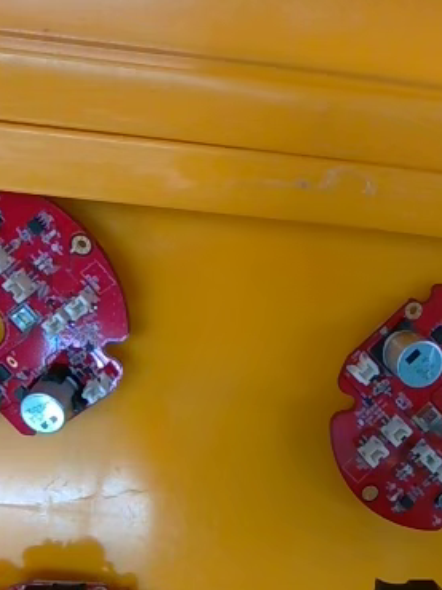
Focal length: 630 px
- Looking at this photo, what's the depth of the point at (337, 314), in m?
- 0.22 meters
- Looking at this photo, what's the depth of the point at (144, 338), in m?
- 0.22 meters
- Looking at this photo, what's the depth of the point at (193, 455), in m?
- 0.24 meters
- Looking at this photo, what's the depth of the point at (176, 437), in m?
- 0.24 meters
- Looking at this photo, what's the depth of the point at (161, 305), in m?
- 0.22 meters
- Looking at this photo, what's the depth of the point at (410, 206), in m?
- 0.14 meters
